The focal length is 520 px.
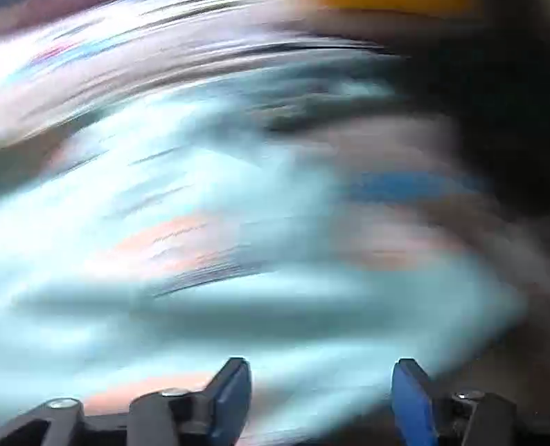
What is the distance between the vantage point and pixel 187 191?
28.5 centimetres

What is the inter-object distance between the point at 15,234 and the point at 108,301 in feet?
0.320

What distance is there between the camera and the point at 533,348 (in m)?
0.174

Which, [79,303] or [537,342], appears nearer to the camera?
[537,342]

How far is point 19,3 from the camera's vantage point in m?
1.109

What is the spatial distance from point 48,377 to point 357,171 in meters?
0.191

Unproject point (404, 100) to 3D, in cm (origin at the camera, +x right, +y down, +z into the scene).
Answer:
(9.3, -9.0, 35.9)

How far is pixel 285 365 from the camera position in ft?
0.593

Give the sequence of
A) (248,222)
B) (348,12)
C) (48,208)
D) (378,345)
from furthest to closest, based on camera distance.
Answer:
(348,12) > (48,208) > (248,222) > (378,345)

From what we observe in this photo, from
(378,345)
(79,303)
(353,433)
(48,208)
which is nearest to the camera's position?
(353,433)

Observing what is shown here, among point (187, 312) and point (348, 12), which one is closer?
point (187, 312)

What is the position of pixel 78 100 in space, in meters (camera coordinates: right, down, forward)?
(-0.191, -0.119, 0.466)

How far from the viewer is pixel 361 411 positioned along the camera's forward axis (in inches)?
6.31

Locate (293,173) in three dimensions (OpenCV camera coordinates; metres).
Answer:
(0.010, -0.028, 0.288)

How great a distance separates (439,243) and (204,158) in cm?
15.5

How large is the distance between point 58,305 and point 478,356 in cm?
17.9

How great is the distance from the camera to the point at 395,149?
301 millimetres

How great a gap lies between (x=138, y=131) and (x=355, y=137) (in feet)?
0.507

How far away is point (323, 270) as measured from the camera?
8.63 inches

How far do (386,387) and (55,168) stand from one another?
27.1 cm

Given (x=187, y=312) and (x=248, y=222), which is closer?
(x=187, y=312)

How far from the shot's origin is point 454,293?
7.87 inches

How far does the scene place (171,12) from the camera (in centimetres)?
78.5
